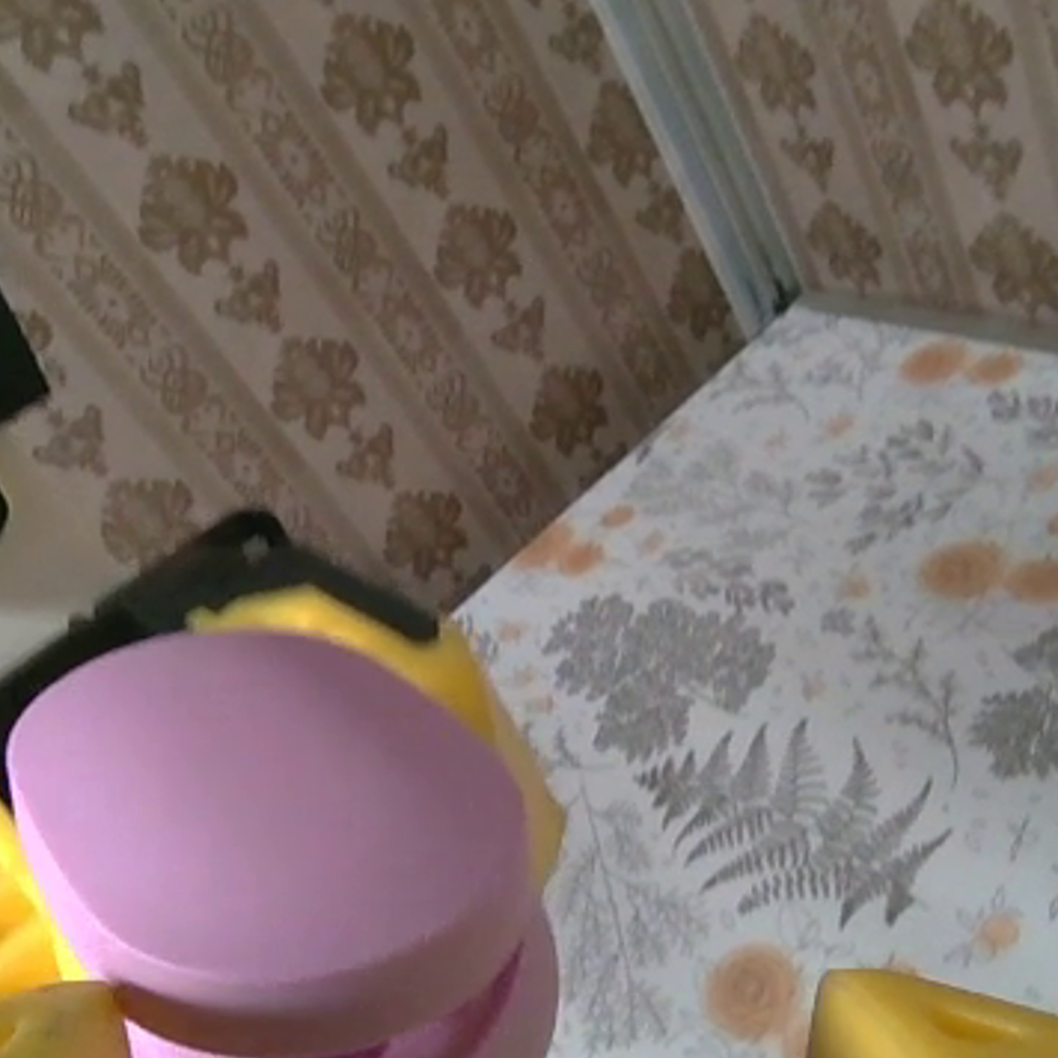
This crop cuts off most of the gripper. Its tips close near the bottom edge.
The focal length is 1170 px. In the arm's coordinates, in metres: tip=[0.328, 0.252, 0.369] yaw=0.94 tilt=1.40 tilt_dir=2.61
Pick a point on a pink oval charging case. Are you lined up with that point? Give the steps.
Pink oval charging case: pixel (274, 842)
Spot straight below the gripper: (472, 1029)
Gap right in the picture ≈ -0.010 m
Gap up in the picture ≈ 0.012 m
Picture right, in the arm's axes = (cos(yaw), sin(yaw)) = (cos(0.94), sin(0.94)) = (0.590, 0.808)
Picture up, in the arm's axes = (-sin(yaw), cos(yaw)) = (-0.808, 0.590)
Move = gap right * picture right + gap up * picture up = -0.010 * (0.590, 0.808) + 0.012 * (-0.808, 0.590) = (-0.016, -0.001) m
New position = tip + move = (0.328, 0.252) + (-0.016, -0.001) = (0.312, 0.251) m
Length of the move = sqrt((-0.016)^2 + (-0.001)^2) = 0.016 m
Lined up (within 0.02 m)? 0.016 < 0.02, so yes
